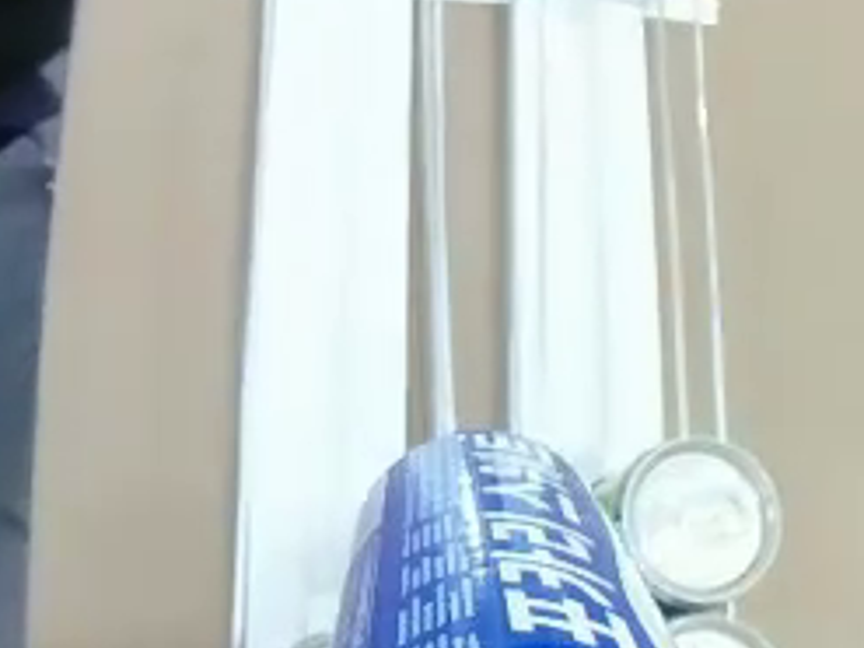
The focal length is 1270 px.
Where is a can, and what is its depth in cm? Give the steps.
Pixel: (701, 506)
Endpoints: (664, 443), (740, 594)
Size in pixels = √((740 − 664)² + (594 − 443)²) = 169 px
Actual size ≈ 5.5 cm
Depth = focal length × actual size ÷ size in pixels = 1270 × 5.5 ÷ 169 = 41.3 cm
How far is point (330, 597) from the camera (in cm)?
53.2
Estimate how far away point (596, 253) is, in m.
0.57
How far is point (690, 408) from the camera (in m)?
0.57
